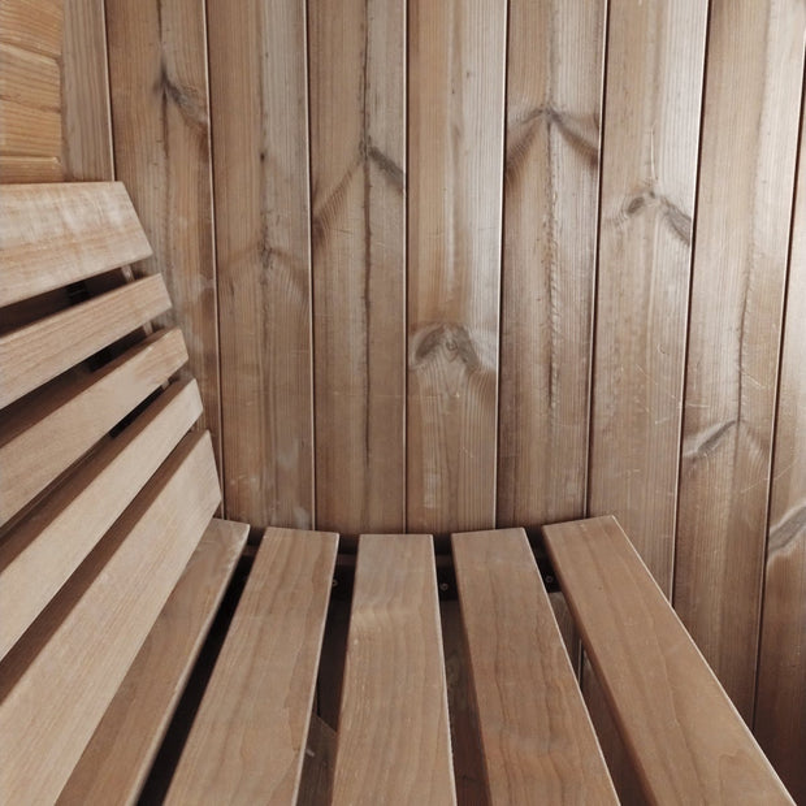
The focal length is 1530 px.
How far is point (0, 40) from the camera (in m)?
1.316
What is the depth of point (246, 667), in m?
1.351
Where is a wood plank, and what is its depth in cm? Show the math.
Location: (261, 679)
Edges: (225, 801), (308, 533)
Apparent size = sqrt((308 - 225)^2 + (801 - 533)^2) = 281 px
Physical size: about 24.2 cm
Distance = focal length * physical size / apparent size = 1530 * 24.2 / 281 = 131.8 cm
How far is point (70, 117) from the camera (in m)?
1.558
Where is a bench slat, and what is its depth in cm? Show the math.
Location: (655, 674)
Edges: (567, 523), (731, 801)
Apparent size = sqrt((731 - 567)^2 + (801 - 523)^2) = 323 px
Physical size: about 27.8 cm
Distance = focal length * physical size / apparent size = 1530 * 27.8 / 323 = 131.7 cm
